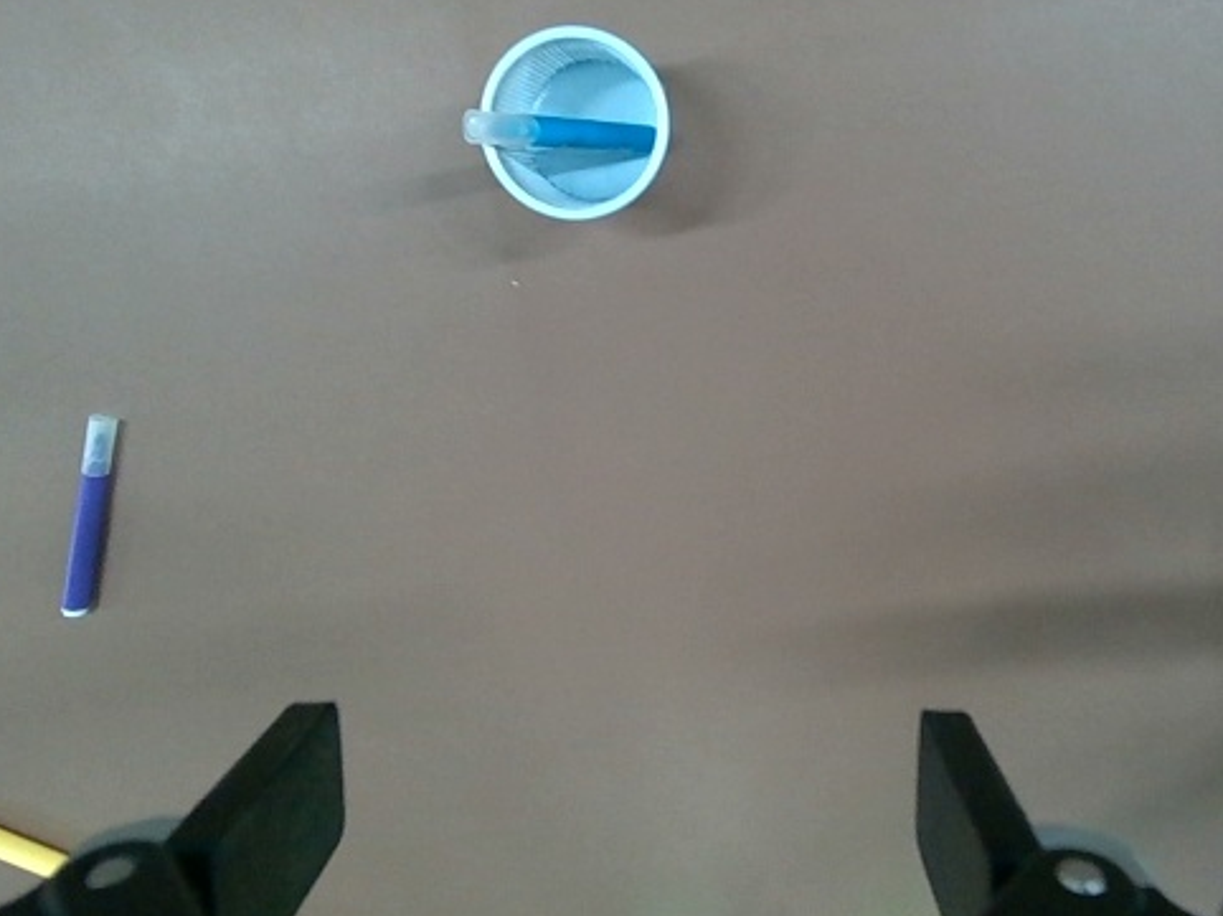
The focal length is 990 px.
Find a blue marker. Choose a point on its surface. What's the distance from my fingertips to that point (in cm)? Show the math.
Where the fingertips would meet: pixel (639, 734), depth ≈ 16.4 cm
Blue marker: pixel (85, 556), depth ≈ 60.5 cm
Forward = object depth - fingertip depth = 60.5 - 16.4 = 44.1 cm
Right of the fingertips ≈ -37.4 cm
Down from the fingertips ≈ 5.2 cm
Straight-line distance = √(forward² + right² + down²) = √(44.1² + (-37.4)² + 5.2²) = 58.1 cm
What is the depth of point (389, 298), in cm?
58.0
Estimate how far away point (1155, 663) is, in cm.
61.5
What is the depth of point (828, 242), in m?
0.570
